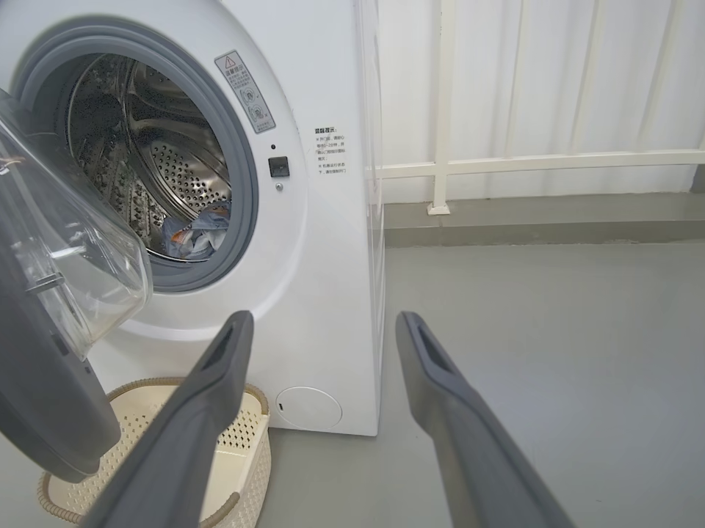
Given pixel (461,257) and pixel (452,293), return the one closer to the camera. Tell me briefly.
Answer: Going with pixel (452,293).
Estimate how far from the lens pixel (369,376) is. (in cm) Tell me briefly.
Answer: Approximately 49.4 cm.
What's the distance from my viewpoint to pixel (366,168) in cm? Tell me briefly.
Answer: Roughly 36.9 cm.
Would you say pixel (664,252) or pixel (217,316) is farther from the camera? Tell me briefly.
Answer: Pixel (664,252) lies farther out.
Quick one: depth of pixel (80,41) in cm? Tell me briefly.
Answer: Roughly 32.7 cm.
